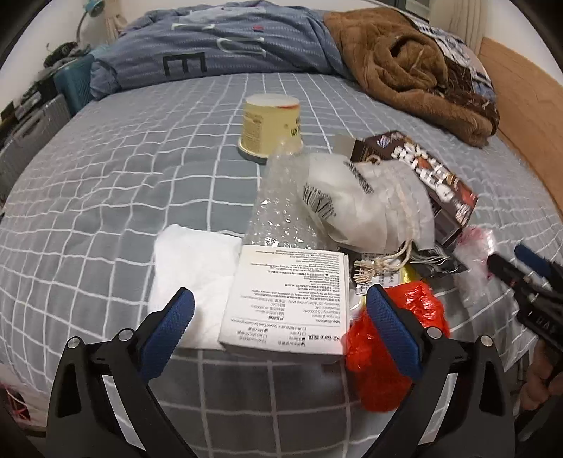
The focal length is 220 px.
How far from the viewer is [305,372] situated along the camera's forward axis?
123 millimetres

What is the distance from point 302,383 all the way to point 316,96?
55.0 cm

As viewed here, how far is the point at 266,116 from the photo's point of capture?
0.213 meters

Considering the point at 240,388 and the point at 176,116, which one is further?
the point at 176,116

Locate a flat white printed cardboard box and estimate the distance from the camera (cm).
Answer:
(287, 299), 12.0 cm

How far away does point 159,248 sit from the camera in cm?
15.4

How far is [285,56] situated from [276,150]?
58.7 cm

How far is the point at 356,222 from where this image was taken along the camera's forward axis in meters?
0.141

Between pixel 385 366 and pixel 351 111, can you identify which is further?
pixel 351 111

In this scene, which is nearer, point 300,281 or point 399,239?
point 300,281

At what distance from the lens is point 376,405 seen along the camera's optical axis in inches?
3.44

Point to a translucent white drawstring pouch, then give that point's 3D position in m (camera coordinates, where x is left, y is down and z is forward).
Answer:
[366, 208], at (-0.060, -0.016, 0.141)

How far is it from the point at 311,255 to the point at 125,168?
0.281 m

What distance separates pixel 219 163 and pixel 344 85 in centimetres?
57.0

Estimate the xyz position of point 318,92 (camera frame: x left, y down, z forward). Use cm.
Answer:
(-10.3, -36.7, 48.0)

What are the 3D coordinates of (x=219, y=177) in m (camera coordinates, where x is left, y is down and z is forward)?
(0.067, -0.060, 0.229)

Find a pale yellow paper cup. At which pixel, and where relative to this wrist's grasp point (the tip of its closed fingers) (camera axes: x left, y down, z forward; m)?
(271, 129), offset (0.009, -0.149, 0.092)

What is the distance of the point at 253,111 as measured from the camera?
21.4 cm

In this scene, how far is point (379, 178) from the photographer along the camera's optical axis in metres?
0.176

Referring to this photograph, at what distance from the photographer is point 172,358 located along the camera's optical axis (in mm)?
118

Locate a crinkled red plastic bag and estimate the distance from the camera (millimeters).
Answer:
[375, 369], 89 millimeters
